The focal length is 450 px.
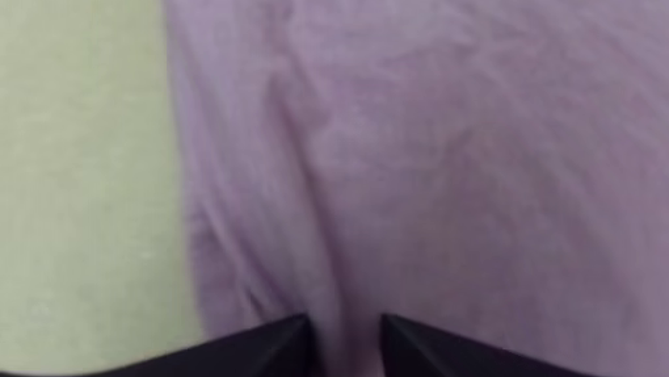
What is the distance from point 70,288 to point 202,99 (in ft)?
0.23

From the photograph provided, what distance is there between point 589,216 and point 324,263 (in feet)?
0.30

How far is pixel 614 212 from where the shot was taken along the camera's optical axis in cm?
13.8

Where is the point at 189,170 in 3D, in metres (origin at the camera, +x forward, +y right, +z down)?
(0.128, -0.043, -0.006)

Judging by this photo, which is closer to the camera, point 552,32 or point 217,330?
point 217,330

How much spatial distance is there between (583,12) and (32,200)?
8.34 inches

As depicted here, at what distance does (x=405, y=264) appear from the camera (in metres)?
0.13

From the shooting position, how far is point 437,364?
65mm

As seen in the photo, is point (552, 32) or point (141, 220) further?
point (552, 32)

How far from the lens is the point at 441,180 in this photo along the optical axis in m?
0.14

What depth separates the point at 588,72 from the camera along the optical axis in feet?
0.48

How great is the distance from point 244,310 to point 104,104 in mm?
78

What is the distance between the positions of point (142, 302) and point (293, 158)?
6.1 cm

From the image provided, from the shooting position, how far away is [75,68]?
131mm

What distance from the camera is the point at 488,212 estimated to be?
134mm

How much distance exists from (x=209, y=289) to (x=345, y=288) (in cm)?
3.9

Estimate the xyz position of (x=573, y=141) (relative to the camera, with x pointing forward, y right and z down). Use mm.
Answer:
(141, 83, -17)

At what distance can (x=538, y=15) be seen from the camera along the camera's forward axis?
0.15 m

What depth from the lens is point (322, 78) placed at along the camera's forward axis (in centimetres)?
13.5

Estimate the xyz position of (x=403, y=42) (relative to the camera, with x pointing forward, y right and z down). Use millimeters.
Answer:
(142, 22, -48)
